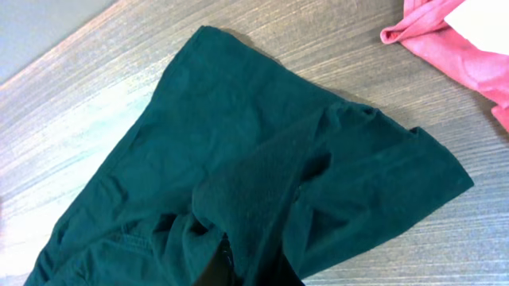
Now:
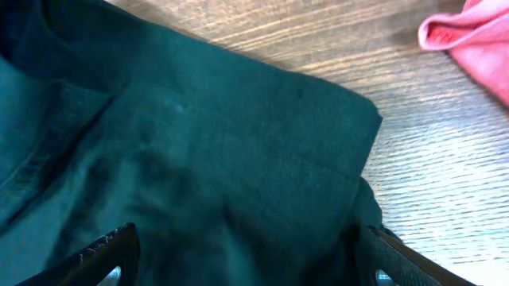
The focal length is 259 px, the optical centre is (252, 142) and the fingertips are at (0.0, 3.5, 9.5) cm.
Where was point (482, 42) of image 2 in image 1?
[413, 36]
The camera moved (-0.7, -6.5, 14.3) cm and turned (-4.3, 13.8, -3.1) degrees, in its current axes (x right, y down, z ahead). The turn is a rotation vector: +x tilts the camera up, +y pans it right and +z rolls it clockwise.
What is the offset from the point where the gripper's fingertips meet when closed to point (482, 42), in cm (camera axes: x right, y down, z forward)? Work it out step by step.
Same point in image 1: (413, 36)
Lens distortion: small
Corrected for the turn = (413, 36) rotated by (4.3, -13.8, 3.1) degrees = (345, 33)
Disparity in x = 345 - 482 = -137 px
Pixels from centre = 345 - 252 = 93 px
Depth = (focal length * move right - pixels from centre * move ahead) / disparity = (259 * (-0.7) - 93 * 14.3) / (-137) = (-181.3 - 1329.9) / (-137) = -1511.2 / (-137) = 11.0 cm
Right of the camera = (x - centre x) * depth / focal length = (482 - 252) * 11.0 / 259 = 9.8 cm
Down from the camera = (y - centre y) * depth / focal length = (42 - 142) * 11.0 / 259 = -4.2 cm
From the fingertips = (right, down, depth) - fingertips = (9.8, -4.2, 11.0) - (0.0, 3.5, 9.5) = (9.8, -7.7, 1.5) cm
Would the fingertips close on that exact spot? no
